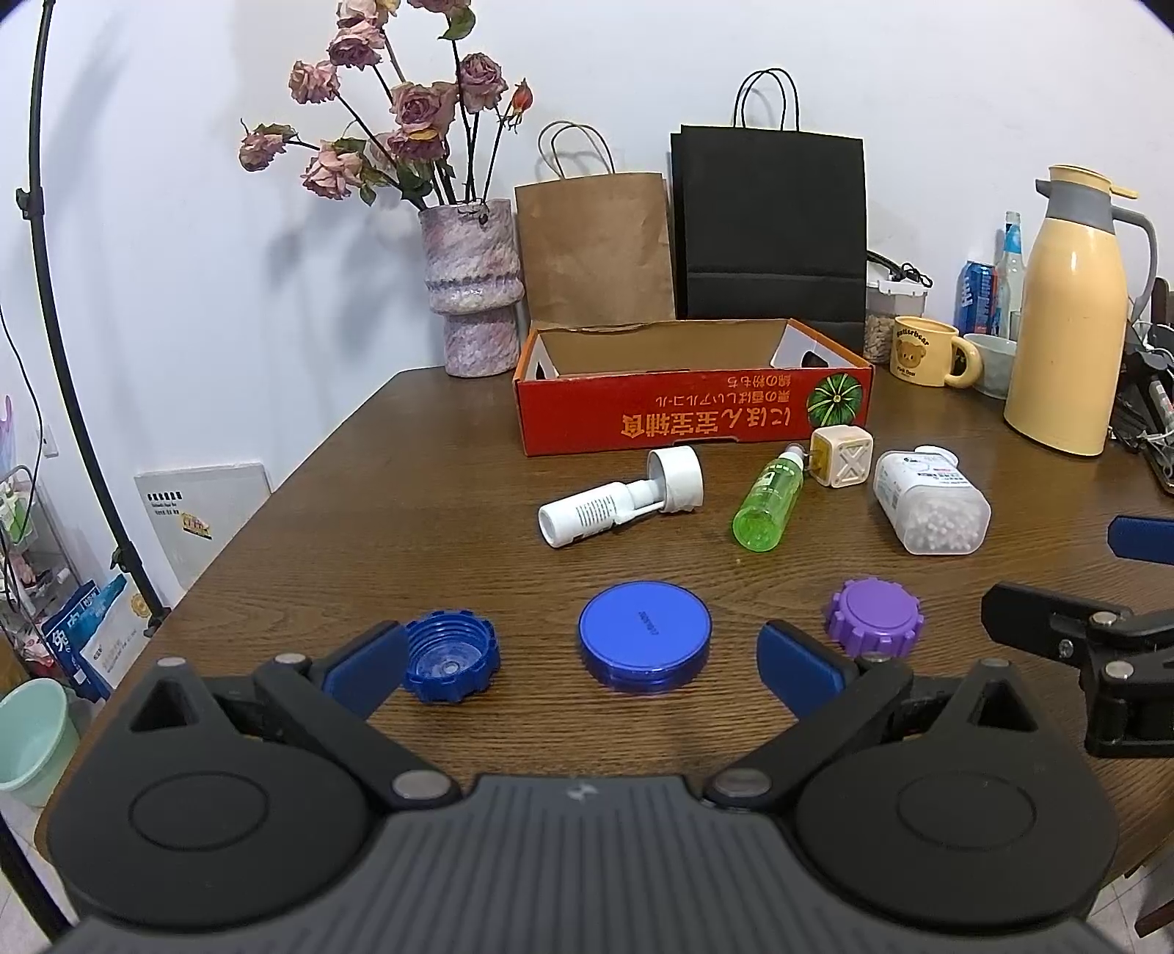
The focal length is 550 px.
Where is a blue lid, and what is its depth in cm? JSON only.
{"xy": [645, 642], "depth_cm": 25.4}
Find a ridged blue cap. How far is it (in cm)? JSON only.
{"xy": [449, 656], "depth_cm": 25.5}
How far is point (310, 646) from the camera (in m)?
0.29
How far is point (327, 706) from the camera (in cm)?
7.5
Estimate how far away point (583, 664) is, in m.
0.27
